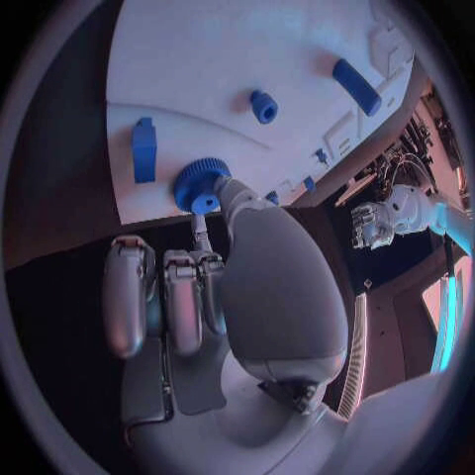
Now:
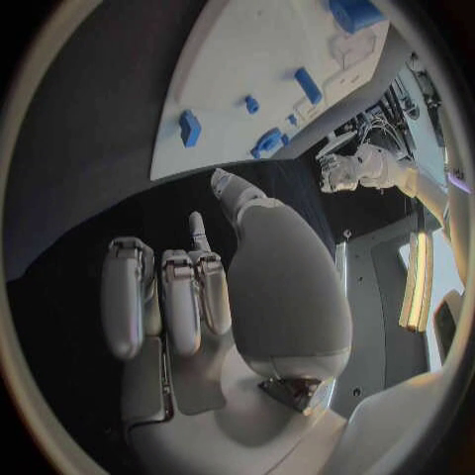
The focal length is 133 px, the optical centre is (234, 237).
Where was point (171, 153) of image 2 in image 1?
[141, 192]
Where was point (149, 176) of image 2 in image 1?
[119, 218]
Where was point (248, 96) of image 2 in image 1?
[256, 91]
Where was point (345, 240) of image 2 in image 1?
[366, 291]
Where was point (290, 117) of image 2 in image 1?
[318, 152]
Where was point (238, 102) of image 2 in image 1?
[240, 105]
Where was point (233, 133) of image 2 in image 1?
[238, 167]
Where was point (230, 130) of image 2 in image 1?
[233, 162]
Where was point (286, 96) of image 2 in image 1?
[316, 114]
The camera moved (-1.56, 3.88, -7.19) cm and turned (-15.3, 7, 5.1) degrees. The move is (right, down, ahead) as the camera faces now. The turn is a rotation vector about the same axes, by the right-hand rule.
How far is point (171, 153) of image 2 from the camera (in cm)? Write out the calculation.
Match in image 1: (141, 192)
Lens distortion: too large to triangulate
Estimated depth ≈ 14.9 cm
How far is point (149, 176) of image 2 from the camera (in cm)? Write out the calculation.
Match in image 1: (119, 218)
Lens distortion: too large to triangulate
Estimated depth ≈ 16.3 cm
